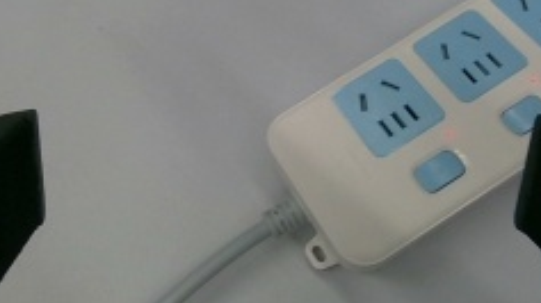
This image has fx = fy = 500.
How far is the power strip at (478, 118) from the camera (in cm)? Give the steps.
True size: about 6.8 cm
Opposite edges: (420, 31), (515, 173)
Size in pixels = sqrt((515 - 420)^2 + (173 - 31)^2) = 171 px
Depth = focal length * true size / size in pixels = 500 * 6.8 / 171 = 19.9 cm
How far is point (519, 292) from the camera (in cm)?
19.1
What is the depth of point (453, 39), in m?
0.210
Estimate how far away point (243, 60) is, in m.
0.255
